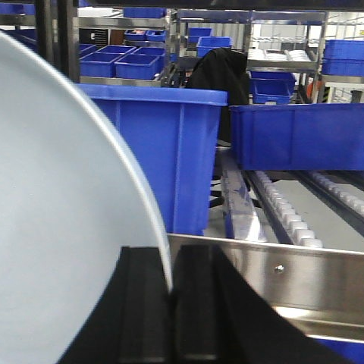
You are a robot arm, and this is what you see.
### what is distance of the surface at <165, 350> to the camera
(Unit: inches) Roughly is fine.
3 in

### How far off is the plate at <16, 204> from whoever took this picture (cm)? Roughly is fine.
15 cm

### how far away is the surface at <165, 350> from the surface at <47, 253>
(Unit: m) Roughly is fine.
0.09 m

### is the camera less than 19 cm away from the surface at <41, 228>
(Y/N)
Y

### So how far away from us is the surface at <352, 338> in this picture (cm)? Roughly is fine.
39 cm

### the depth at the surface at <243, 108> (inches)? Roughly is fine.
37 in

